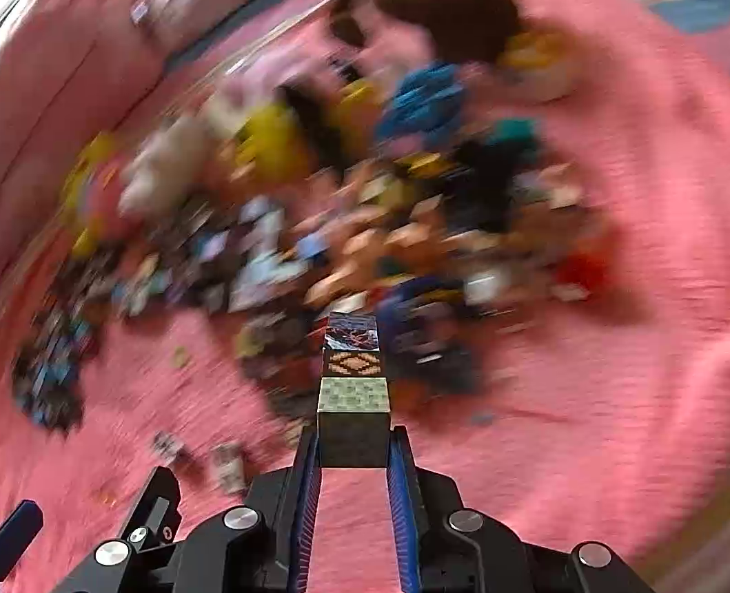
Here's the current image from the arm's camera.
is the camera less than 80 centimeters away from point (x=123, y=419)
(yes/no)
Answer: Yes
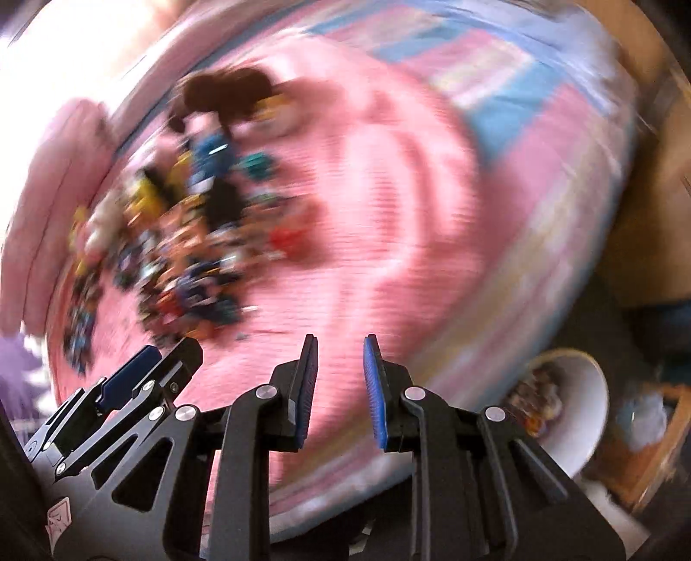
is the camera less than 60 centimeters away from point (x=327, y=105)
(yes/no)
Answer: Yes
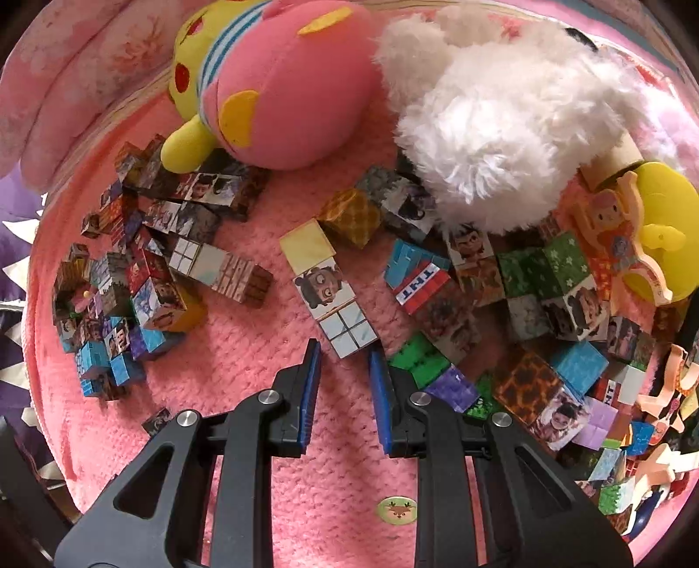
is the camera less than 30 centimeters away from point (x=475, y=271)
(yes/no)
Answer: Yes
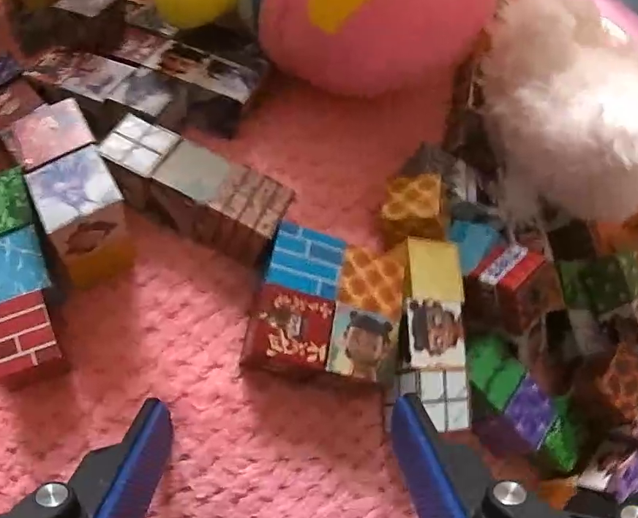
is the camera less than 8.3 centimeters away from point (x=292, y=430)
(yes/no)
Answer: No
